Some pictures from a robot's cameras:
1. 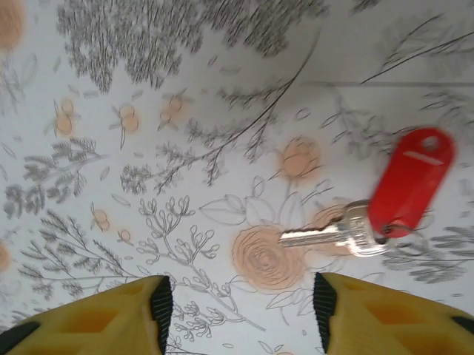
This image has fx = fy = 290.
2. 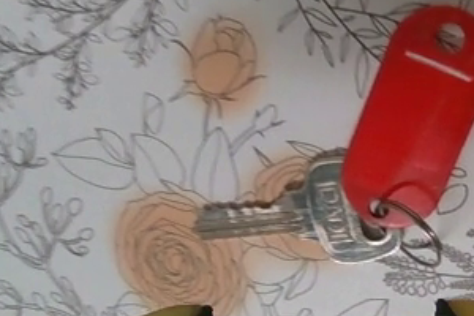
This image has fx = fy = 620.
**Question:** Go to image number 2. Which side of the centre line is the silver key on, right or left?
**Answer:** right

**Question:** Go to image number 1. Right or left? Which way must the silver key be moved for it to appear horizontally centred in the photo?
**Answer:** left

